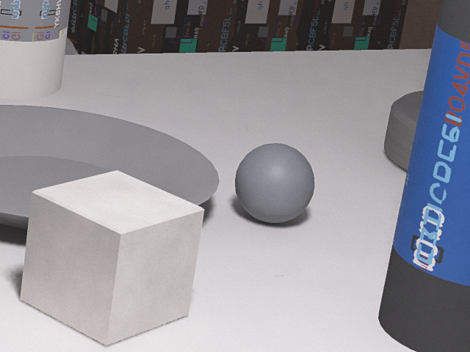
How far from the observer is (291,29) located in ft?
9.216

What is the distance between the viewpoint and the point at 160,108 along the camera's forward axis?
975 mm

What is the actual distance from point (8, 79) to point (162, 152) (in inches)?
6.21

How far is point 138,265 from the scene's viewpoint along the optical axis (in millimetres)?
625

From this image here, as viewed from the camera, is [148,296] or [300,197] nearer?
[148,296]

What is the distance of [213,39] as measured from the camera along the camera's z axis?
2715 millimetres

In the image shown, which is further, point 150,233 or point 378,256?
point 378,256

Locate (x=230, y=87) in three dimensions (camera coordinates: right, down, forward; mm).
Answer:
(-3, -66, 1052)

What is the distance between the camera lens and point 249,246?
30.07 inches

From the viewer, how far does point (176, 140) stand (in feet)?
2.771

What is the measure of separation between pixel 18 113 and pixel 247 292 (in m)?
0.226

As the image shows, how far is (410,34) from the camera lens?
205.47 inches

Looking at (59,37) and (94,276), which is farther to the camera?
(59,37)

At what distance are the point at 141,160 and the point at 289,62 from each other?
1.110ft

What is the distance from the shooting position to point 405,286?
670 mm

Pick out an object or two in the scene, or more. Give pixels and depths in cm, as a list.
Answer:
- block [110,255]: 61.4 cm

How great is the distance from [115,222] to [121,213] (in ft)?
0.038

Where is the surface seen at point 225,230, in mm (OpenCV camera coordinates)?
(-5, 30, 780)
